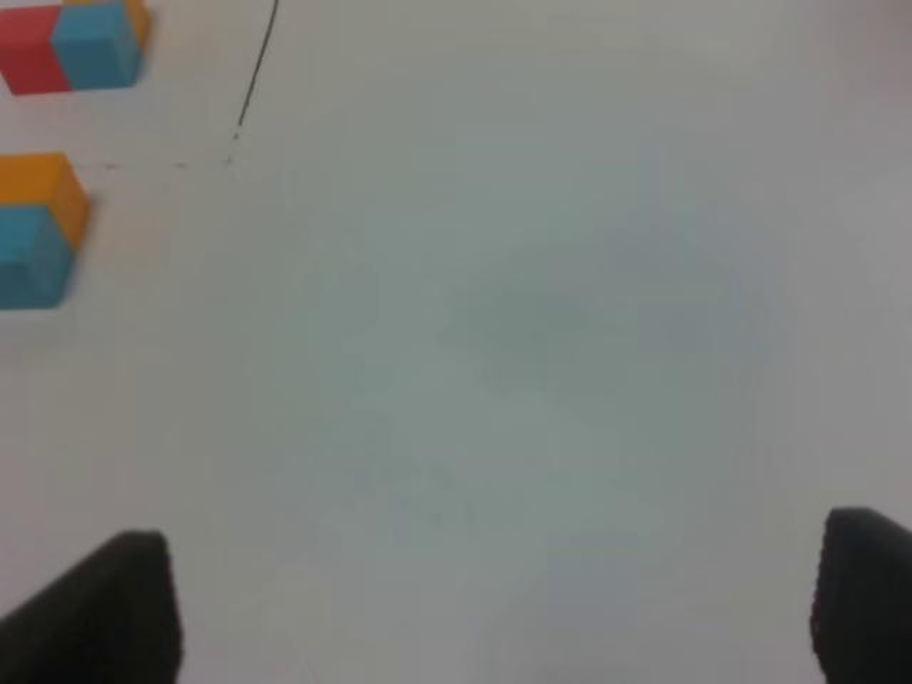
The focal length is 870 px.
end effector to the orange block near 33,178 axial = 33.0 centimetres
lateral correction for the orange block near 33,178 = left
